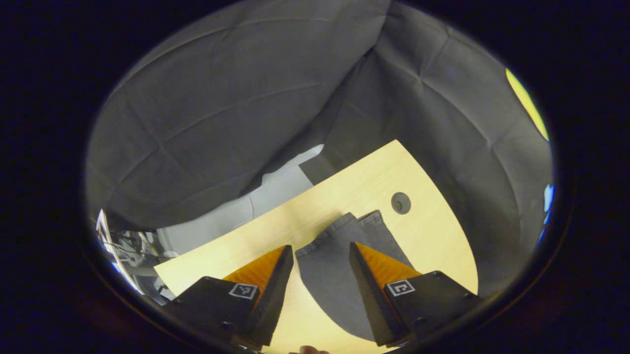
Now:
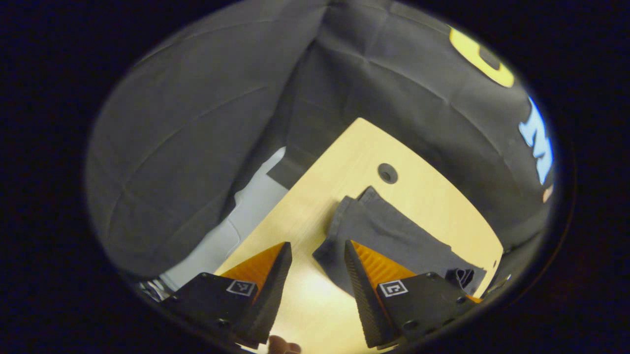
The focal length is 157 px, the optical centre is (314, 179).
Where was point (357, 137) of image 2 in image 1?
[386, 159]
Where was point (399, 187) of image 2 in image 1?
[407, 220]
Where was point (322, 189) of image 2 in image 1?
[330, 200]
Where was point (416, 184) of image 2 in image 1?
[424, 220]
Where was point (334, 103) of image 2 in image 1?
[381, 116]
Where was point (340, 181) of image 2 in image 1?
[352, 197]
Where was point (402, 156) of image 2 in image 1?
[422, 190]
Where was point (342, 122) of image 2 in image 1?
[381, 138]
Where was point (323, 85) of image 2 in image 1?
[375, 96]
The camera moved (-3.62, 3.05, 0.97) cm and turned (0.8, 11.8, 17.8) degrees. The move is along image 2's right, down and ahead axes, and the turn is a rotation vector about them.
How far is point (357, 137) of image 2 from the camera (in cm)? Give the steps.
Match in image 1: (386, 159)
Lens distortion: too large to triangulate
Depth ≈ 42.2 cm
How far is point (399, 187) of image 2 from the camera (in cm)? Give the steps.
Match in image 1: (407, 220)
Lens distortion: too large to triangulate
Depth ≈ 36.3 cm
